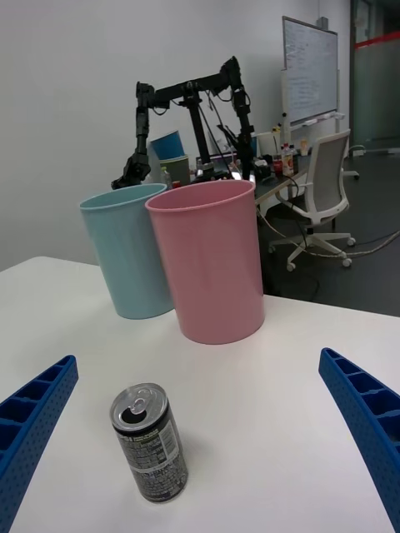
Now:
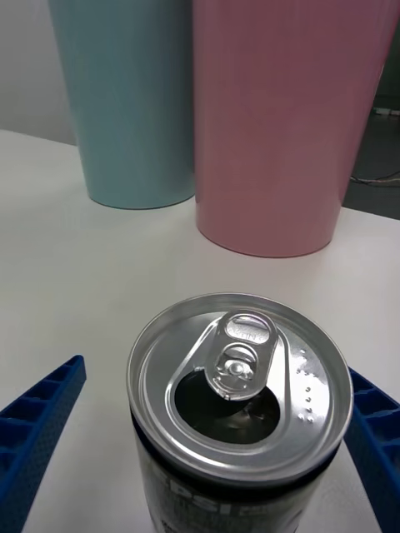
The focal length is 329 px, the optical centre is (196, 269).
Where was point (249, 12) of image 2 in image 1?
[171, 235]
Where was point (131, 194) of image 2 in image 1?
[138, 309]
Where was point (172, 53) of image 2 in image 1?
[148, 233]
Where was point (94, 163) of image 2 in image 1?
[115, 294]
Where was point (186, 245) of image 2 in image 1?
[170, 341]
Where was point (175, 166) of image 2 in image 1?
[163, 288]
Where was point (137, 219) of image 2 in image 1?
[143, 325]
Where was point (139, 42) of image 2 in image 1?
[129, 233]
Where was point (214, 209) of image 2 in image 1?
[182, 319]
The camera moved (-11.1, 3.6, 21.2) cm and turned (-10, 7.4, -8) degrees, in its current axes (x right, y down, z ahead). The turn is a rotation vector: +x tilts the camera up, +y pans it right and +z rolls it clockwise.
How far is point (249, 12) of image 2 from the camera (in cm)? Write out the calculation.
In image 1: (171, 235)
Lens distortion: too large to triangulate
Depth by eye ≈ 20.6 cm
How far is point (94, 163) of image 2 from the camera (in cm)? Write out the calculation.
In image 1: (115, 294)
Lens distortion: small
With the camera's turn undone = (115, 294) rotated by (10, -7.4, 8) degrees = (69, 221)
Disparity in y = 221 - 163 = 58 px
Pixels from centre = 221 - 269 = -48 px
Depth = (focal length · move down - pixels from centre · move ahead) / disparity = (329 · 3.6 - (-48) · 21.2) / 58 = (1184.4 - (-1017.6)) / 58 = 2202 / 58 = 38.0 cm
